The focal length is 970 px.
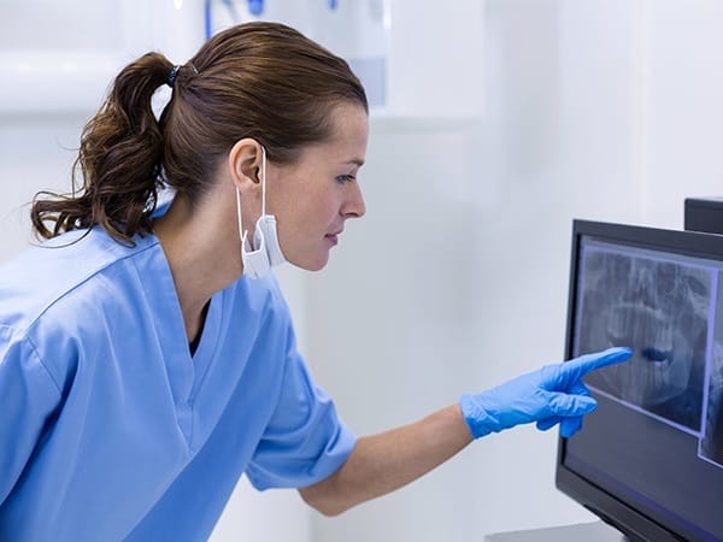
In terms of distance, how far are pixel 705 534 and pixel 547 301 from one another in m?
0.90

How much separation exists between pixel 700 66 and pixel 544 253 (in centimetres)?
55

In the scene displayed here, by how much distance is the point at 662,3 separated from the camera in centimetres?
156

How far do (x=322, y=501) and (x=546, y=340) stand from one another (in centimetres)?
61

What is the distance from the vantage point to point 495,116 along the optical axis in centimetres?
206

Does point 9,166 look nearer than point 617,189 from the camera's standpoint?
No

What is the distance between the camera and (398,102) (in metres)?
1.73

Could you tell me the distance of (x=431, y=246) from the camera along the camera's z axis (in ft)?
7.49

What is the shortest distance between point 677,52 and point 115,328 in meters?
0.96

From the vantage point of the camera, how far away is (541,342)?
6.33 feet

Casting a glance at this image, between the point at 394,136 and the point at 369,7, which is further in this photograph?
the point at 394,136

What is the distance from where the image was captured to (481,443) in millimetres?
2198

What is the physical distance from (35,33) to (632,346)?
4.86ft

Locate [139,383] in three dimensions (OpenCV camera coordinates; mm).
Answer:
(-274, 139, 1204)

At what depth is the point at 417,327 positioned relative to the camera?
7.56ft

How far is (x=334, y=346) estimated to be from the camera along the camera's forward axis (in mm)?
2323

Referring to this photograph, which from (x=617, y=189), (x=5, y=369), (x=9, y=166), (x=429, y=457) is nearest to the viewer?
(x=5, y=369)

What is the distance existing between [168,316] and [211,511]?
35 cm

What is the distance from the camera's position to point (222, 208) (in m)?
1.24

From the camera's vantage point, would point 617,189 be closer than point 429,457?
No

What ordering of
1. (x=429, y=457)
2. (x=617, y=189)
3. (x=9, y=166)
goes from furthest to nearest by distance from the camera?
(x=9, y=166) → (x=617, y=189) → (x=429, y=457)

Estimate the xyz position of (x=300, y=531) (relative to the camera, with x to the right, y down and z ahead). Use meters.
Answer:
(-0.13, 0.54, 2.00)

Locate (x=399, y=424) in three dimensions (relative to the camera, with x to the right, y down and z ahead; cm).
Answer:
(9, 37, 236)
